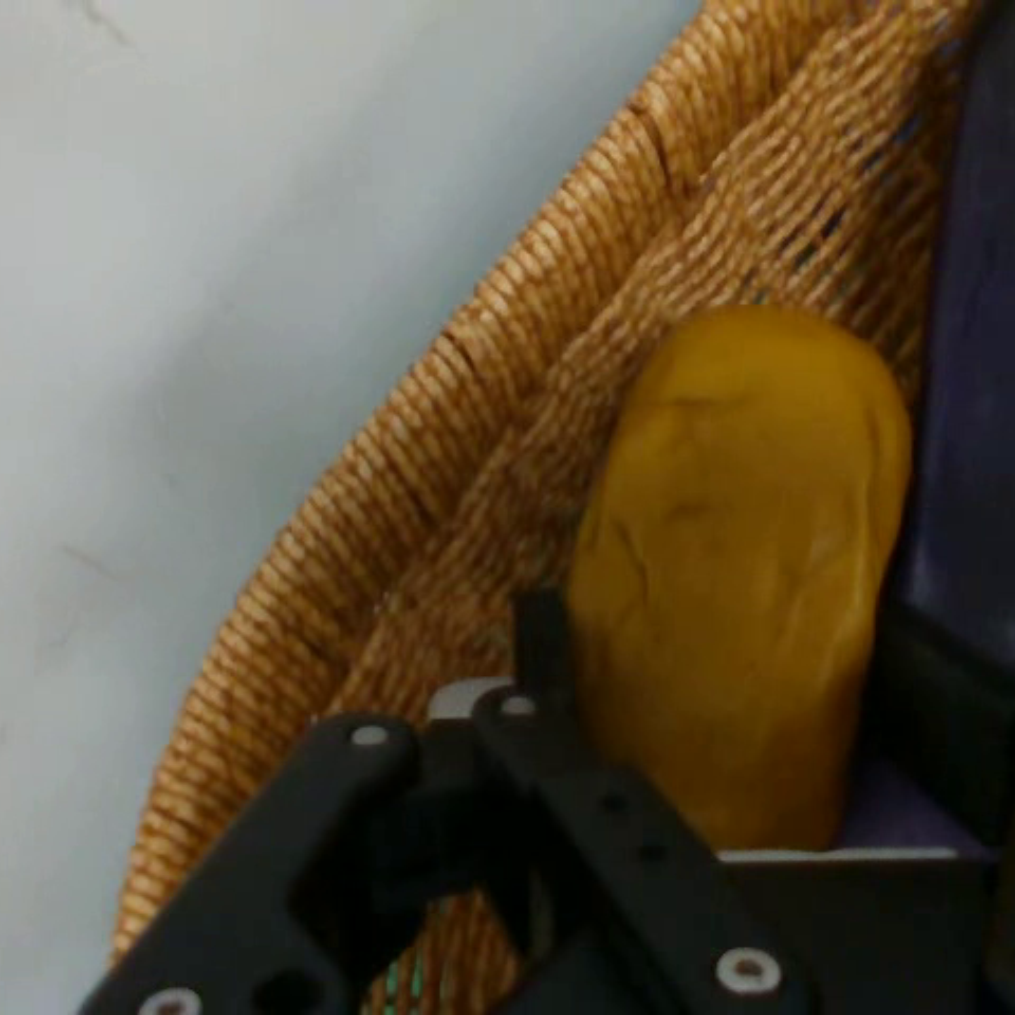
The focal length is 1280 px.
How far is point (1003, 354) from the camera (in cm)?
20.4
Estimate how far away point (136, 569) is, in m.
0.257
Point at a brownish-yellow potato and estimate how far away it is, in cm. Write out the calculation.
Pixel: (745, 512)
Edges: (578, 544), (877, 603)
Size in the image = √((877 − 578)² + (603 − 544)²) = 305 px
Physical size ≈ 4.1 cm
Distance = focal length × physical size / size in the image = 1280 × 4.1 / 305 = 17.2 cm
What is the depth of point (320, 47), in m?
0.229
